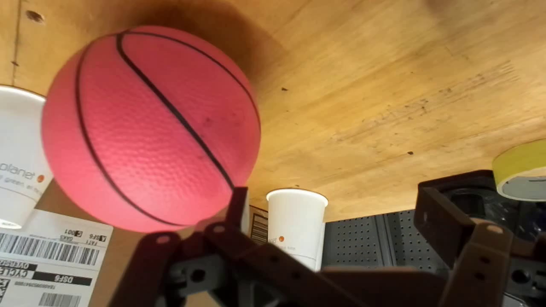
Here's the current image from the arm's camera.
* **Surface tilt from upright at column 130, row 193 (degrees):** 48°
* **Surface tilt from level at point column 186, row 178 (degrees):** 55°
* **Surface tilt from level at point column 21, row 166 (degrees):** 87°
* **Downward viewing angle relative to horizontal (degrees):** 27°
